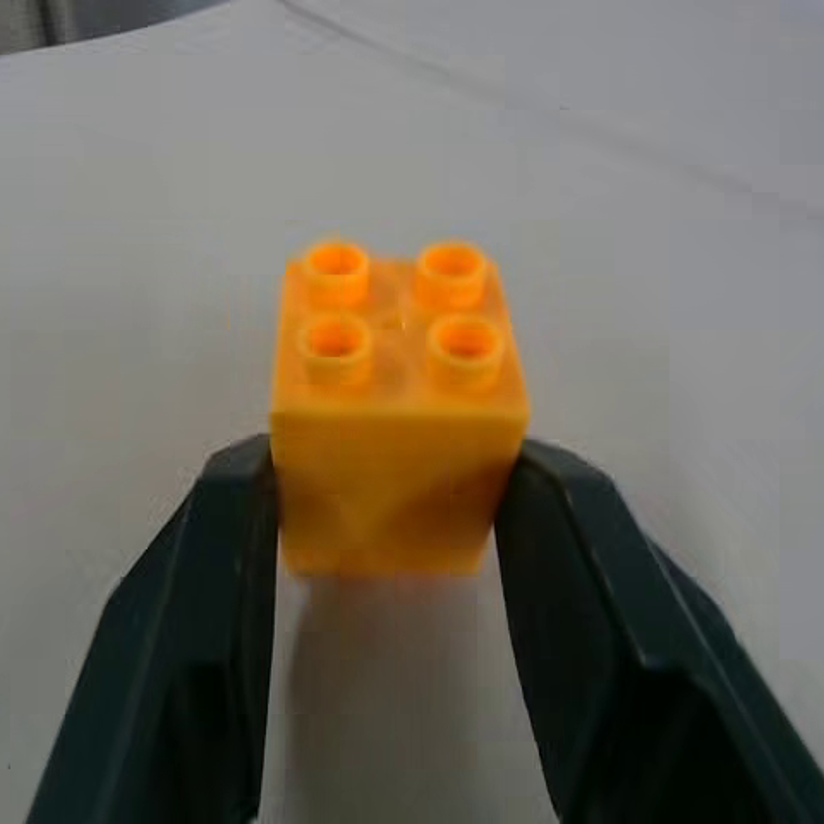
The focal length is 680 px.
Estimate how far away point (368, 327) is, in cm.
8.9
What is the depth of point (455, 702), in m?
0.088
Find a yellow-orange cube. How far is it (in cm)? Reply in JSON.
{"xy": [399, 393], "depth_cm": 8.1}
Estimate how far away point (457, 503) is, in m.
0.092
